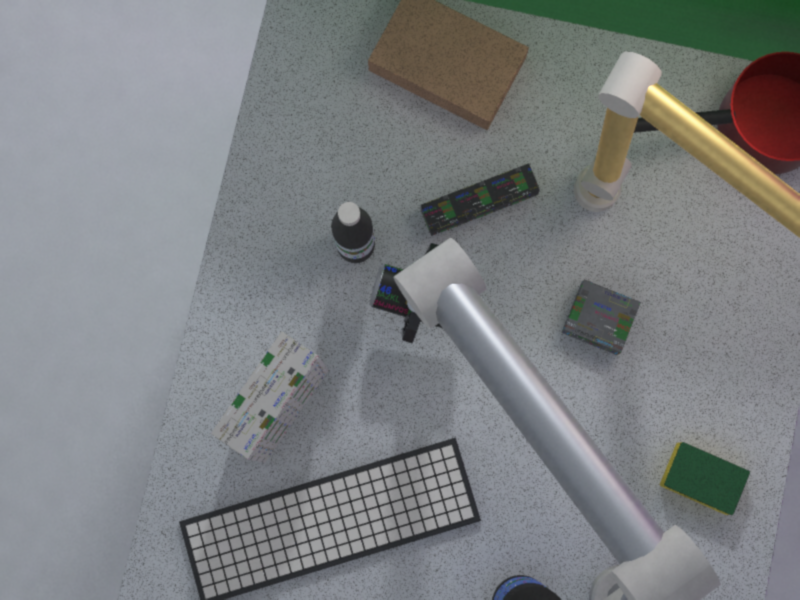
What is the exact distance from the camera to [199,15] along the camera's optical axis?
289.1cm

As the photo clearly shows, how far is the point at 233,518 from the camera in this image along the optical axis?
6.233ft

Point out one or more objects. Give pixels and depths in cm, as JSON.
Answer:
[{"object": "keyboard", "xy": [329, 521], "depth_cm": 190.1}, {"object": "box", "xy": [601, 317], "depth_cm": 191.9}]

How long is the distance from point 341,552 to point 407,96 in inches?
28.13

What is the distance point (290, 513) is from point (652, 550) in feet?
2.368

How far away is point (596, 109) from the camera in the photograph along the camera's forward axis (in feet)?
6.580

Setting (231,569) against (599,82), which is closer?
(231,569)

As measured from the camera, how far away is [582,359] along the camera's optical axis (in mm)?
1948

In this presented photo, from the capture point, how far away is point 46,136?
2.852m

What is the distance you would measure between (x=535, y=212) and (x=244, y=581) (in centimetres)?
71.5

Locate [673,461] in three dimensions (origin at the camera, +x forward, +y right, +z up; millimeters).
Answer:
(1887, 406, -240)

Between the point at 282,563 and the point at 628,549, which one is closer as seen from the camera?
the point at 628,549

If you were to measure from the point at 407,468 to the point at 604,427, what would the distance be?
30.6 centimetres

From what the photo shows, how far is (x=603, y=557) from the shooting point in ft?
6.249

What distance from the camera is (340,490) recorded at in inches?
75.11

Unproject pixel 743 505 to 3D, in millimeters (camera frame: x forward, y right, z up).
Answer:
(1914, 517, -309)

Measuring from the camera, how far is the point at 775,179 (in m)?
1.531
